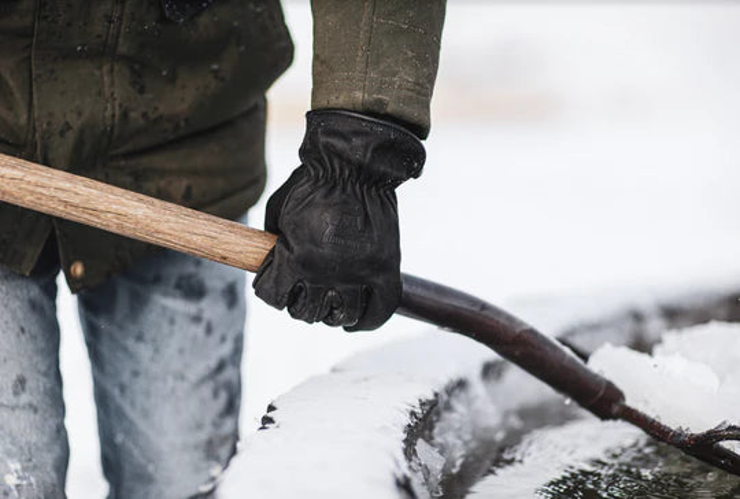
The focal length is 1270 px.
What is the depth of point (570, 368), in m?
1.326
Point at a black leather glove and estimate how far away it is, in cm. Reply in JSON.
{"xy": [341, 222], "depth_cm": 111.8}
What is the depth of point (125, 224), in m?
1.137
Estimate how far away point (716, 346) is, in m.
1.457
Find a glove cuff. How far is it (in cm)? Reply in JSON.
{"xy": [361, 148], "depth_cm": 111.8}
